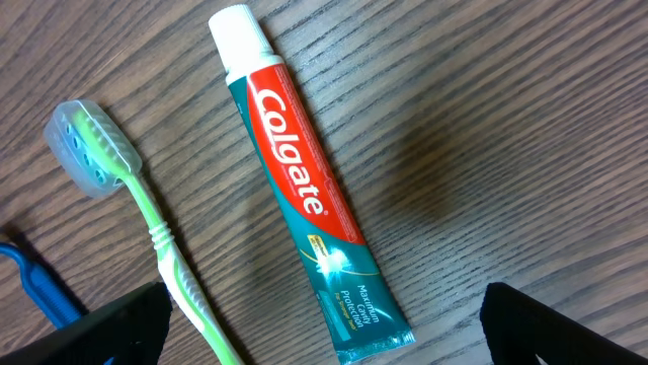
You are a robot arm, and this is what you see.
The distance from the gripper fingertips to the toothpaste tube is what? Roughly 51 millimeters.
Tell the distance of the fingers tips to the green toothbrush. Roughly 112 millimeters.
